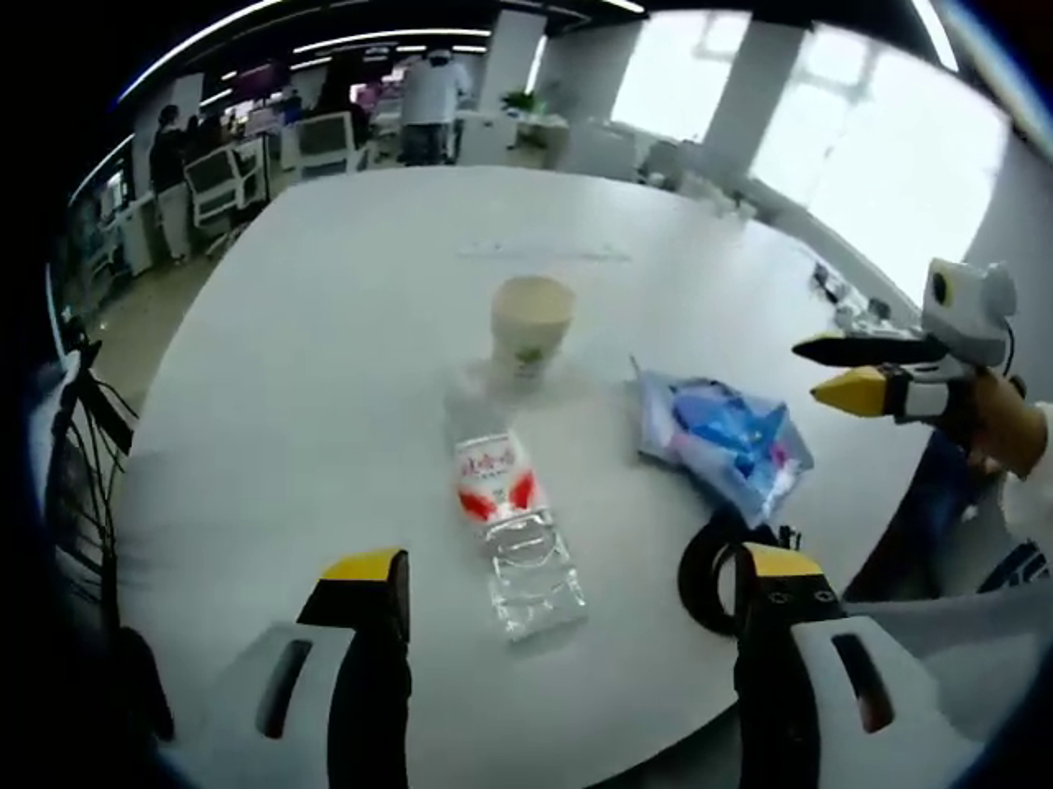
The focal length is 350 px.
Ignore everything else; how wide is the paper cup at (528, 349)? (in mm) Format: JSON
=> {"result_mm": 57}
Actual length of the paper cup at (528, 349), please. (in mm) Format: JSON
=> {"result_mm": 91}
